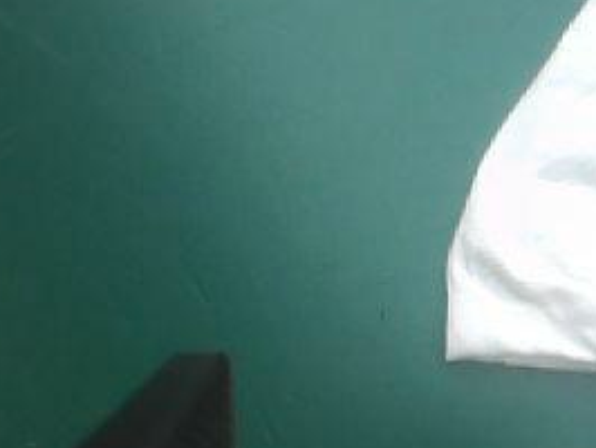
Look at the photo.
1. the depth at the spot at pixel x=308, y=157?
40.4 cm.
2. Tell me the distance from the viewpoint to the spot at pixel x=19, y=39.
43.2 cm.
3. The spot at pixel x=402, y=12 — depth?
40.9 cm.
4. How far apart are the spot at pixel x=97, y=305 and the spot at pixel x=402, y=12 in real space, point to point?
15.3 cm.
5. camera to the spot at pixel x=559, y=319 distance pls
37.7 cm.
